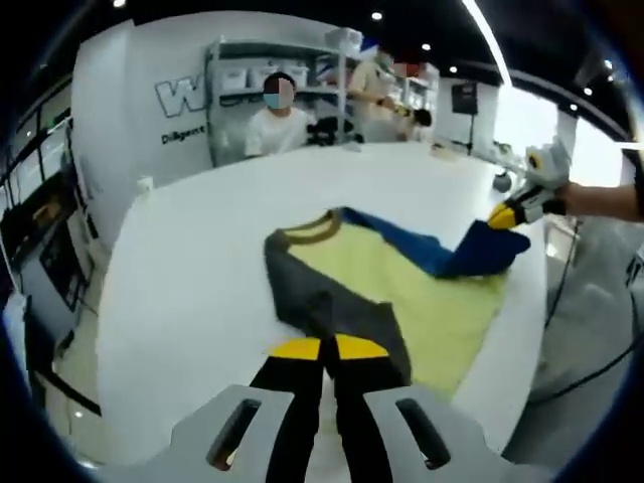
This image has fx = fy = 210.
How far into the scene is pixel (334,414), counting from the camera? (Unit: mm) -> Pixel (334,414) sits about 156mm away.
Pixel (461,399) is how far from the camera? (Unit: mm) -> Roughly 150mm.
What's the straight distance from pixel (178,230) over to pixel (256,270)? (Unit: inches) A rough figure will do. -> Somewhere around 10in.
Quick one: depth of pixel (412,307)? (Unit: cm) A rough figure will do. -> Depth: 26cm.
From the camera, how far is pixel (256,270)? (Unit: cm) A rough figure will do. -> 32cm or so.
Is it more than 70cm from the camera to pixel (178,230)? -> nope
